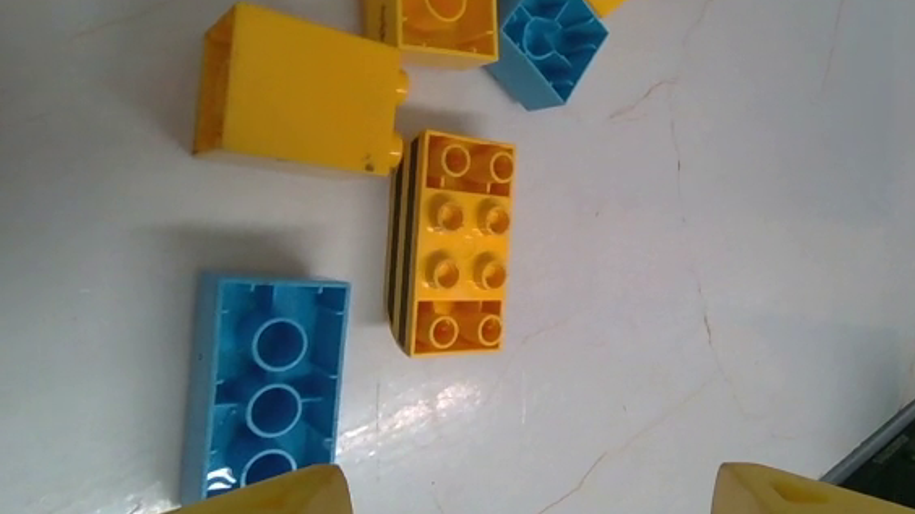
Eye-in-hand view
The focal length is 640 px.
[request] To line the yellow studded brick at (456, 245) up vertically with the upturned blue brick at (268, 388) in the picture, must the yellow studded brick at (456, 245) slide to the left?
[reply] yes
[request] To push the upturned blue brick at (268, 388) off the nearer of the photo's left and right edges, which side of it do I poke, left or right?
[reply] right
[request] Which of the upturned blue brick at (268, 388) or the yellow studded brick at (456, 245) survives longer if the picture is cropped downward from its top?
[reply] the upturned blue brick
